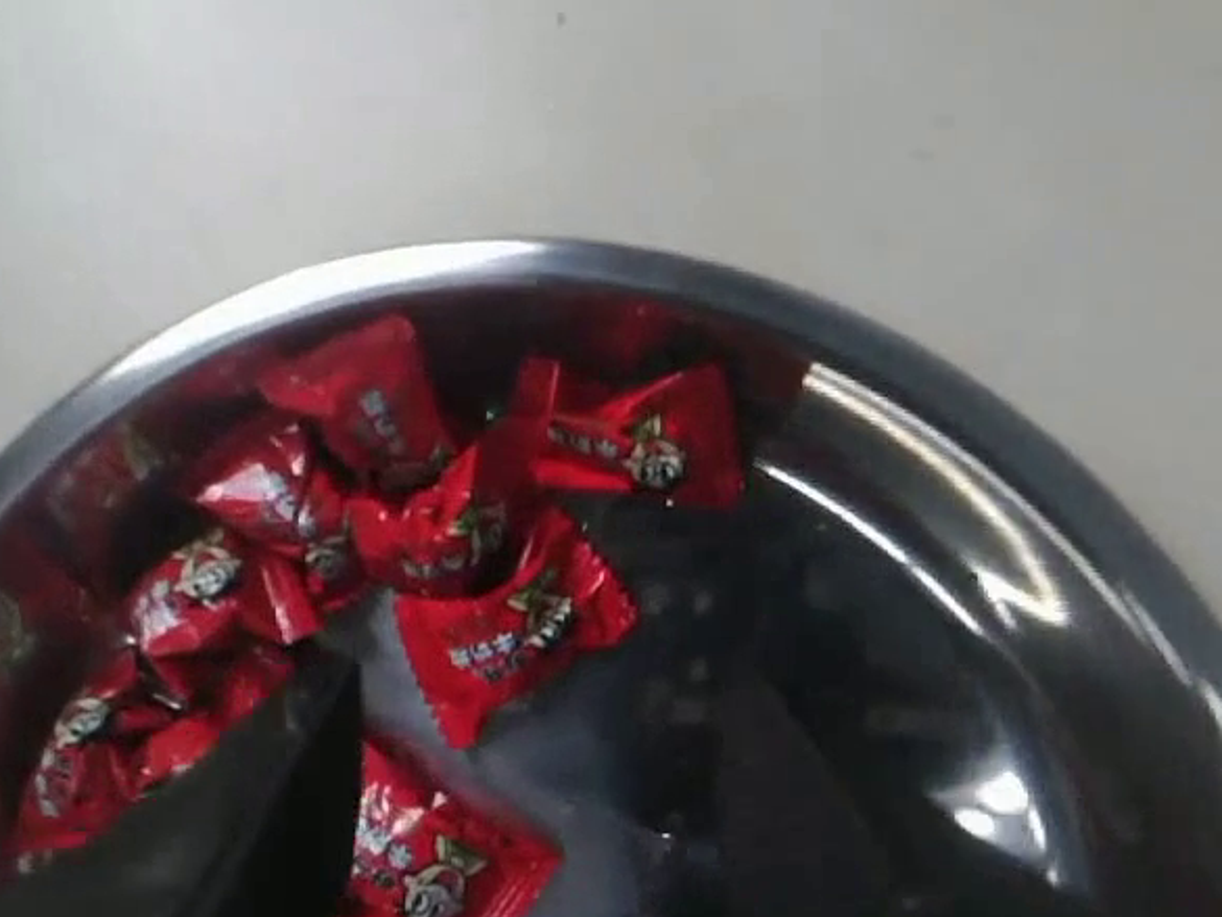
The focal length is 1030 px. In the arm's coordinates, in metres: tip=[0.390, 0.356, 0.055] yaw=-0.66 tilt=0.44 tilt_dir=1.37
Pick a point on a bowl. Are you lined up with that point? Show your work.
Bowl: pixel (512, 257)
Spot straight below the gripper: (614, 649)
Error right in the image ≈ -0.013 m
Error up in the image ≈ 0.063 m
Image right, in the arm's axes = (cos(yaw), sin(yaw)) = (cos(-0.66), sin(-0.66)) = (0.790, -0.613)
Image up, in the arm's axes = (-sin(yaw), cos(yaw)) = (0.613, 0.790)
Move = error right × image right + error up × image up = -0.013 × (0.790, -0.613) + 0.063 × (0.613, 0.790) = (0.028, 0.058) m
Goal = tip + move = (0.390, 0.356) + (0.028, 0.058) = (0.418, 0.414) m
Length of the move = √(0.028² + 0.058²) = 0.064 m
Lined up (within 0.02 m)? 0.064 ≥ 0.02, so no
